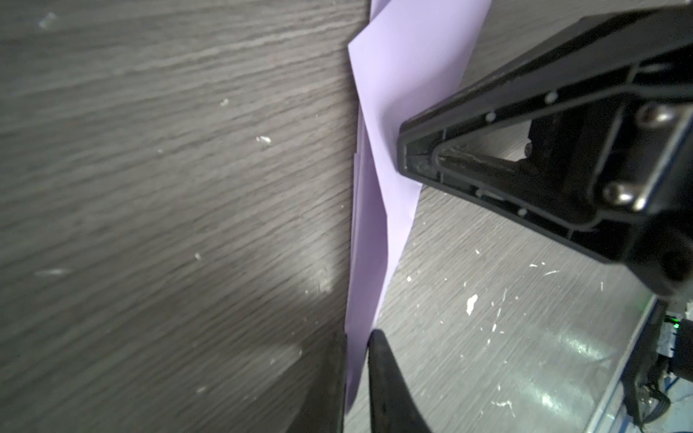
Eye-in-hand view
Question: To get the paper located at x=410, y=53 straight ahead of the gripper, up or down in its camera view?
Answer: Up

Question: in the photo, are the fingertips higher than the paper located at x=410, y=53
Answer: No

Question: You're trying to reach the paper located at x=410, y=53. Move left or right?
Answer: Right

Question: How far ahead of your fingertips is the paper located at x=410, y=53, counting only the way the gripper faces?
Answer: 5.8 centimetres

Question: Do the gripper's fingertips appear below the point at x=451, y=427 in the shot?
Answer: No

